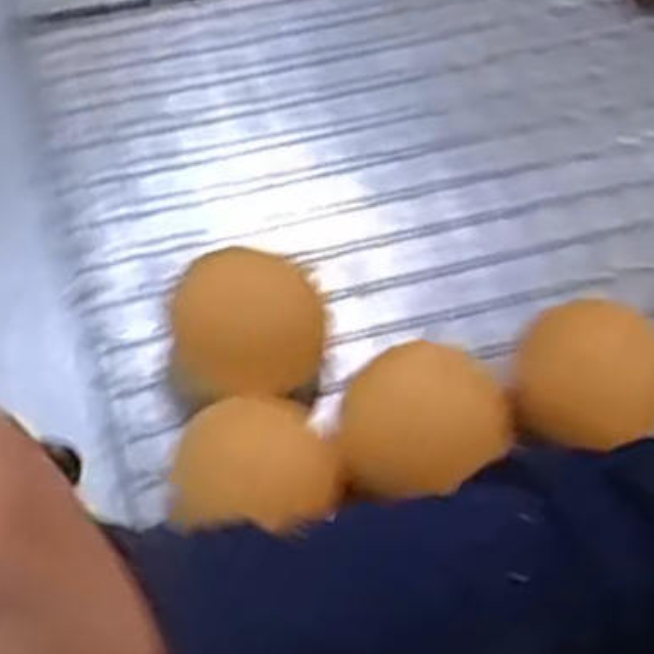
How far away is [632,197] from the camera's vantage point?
0.72m

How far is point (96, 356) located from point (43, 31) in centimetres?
21.4

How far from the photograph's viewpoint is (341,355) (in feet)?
2.13

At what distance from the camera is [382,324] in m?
0.66

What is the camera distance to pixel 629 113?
0.74 m

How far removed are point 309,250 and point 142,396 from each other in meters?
0.12

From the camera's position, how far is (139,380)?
0.64 m

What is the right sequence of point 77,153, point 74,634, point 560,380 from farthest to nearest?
point 77,153, point 560,380, point 74,634

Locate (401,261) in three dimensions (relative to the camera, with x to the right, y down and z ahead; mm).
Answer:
(38, -34, 688)

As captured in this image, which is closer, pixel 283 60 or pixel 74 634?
pixel 74 634

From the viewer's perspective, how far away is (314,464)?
0.59 meters

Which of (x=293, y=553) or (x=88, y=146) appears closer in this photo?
(x=293, y=553)

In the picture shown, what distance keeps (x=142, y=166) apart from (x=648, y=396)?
28.8 cm

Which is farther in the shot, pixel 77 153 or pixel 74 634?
pixel 77 153

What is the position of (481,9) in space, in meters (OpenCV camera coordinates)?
(0.090, -0.185, 0.772)

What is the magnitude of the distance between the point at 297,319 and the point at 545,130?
0.20m

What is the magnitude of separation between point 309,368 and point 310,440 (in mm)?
44

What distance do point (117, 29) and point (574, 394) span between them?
337 mm

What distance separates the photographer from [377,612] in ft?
1.18

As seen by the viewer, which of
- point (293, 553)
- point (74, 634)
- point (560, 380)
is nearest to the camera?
point (74, 634)

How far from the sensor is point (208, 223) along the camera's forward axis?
694 mm

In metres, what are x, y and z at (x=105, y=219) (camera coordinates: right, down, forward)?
(-0.117, -0.056, 0.689)

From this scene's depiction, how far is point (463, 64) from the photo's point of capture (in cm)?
75.0
